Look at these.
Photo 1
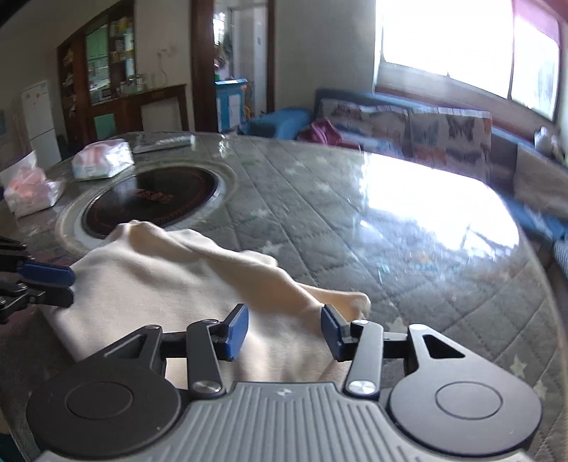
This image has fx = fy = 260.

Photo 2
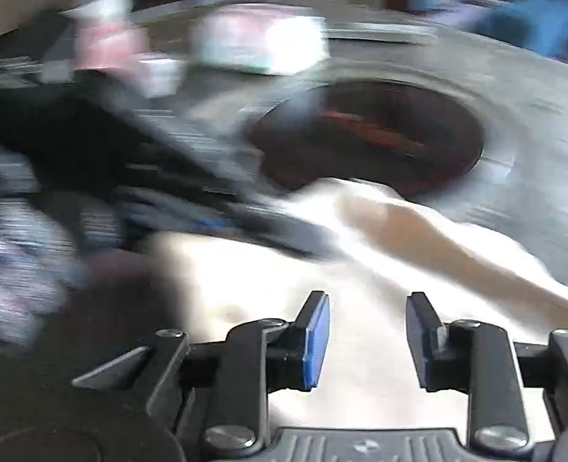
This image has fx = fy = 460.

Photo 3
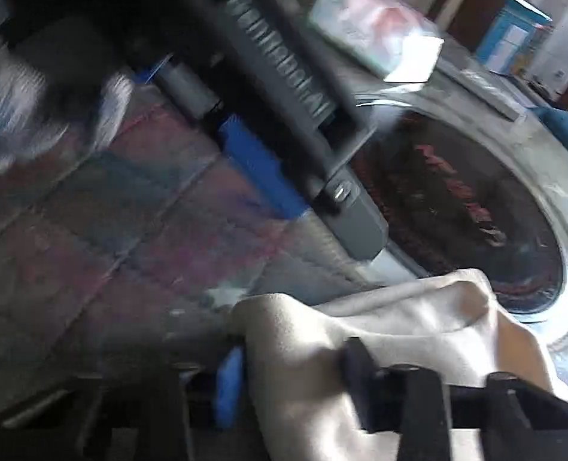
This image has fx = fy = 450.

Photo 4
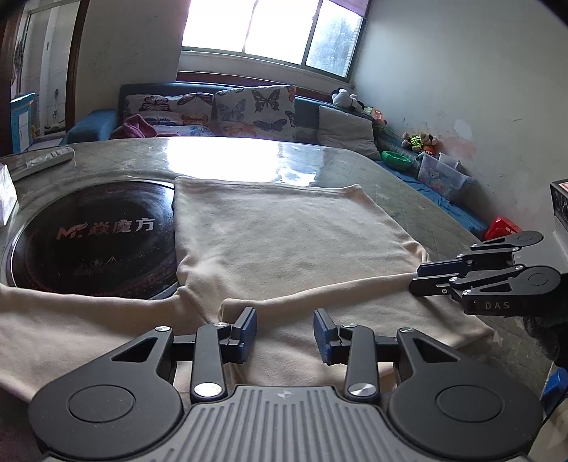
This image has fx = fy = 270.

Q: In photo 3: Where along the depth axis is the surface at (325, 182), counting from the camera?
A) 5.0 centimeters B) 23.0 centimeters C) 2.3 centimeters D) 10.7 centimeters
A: D) 10.7 centimeters
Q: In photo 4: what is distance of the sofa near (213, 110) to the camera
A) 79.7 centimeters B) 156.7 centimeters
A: B) 156.7 centimeters
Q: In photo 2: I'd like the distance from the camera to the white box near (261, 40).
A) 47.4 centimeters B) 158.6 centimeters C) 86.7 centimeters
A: A) 47.4 centimeters
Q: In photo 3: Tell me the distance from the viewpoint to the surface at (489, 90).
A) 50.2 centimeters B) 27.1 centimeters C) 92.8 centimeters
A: A) 50.2 centimeters
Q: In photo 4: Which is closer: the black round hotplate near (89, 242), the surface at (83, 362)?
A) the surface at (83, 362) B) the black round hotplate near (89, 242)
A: A) the surface at (83, 362)
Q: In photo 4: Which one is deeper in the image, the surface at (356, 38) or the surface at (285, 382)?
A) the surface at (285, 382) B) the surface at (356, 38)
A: B) the surface at (356, 38)
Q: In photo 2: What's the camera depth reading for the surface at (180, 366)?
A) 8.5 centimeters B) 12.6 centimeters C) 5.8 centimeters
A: A) 8.5 centimeters
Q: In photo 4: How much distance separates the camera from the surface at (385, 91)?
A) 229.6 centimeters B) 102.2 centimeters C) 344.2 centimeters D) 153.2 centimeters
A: A) 229.6 centimeters
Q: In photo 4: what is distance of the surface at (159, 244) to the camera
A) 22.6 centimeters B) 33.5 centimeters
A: A) 22.6 centimeters
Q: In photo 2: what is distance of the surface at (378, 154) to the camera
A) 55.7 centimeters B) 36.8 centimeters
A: B) 36.8 centimeters
